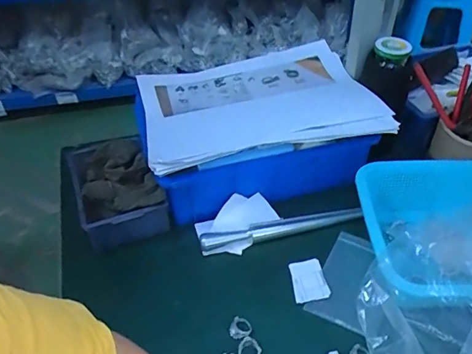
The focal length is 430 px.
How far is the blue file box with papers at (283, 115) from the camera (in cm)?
62.6
